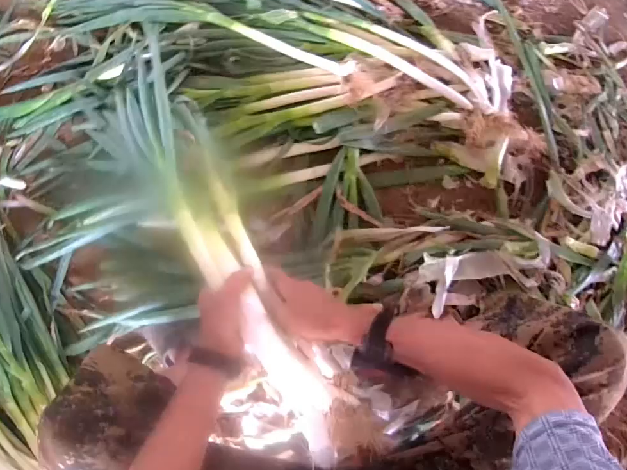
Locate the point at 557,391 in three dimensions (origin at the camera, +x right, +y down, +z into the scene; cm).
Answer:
(23.9, 14.6, 30.1)

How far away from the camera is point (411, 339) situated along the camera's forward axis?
1.308ft

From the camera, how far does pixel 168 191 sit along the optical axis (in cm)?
60.4

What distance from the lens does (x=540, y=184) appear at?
0.815 m

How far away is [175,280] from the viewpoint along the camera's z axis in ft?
2.421

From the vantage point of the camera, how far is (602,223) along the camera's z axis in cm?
72.3

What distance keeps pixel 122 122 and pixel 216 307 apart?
0.445 m

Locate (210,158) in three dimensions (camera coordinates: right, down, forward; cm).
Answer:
(-16.5, -12.5, 61.1)

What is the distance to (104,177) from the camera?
809mm

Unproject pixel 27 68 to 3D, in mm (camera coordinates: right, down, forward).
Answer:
(-760, -464, 789)

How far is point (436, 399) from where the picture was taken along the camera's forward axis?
2.589 feet

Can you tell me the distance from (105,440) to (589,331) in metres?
0.557

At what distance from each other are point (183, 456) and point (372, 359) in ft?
0.761

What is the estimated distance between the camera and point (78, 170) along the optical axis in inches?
31.26

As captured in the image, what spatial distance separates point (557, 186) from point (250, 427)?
2.825 ft

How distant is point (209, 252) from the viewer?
530 mm
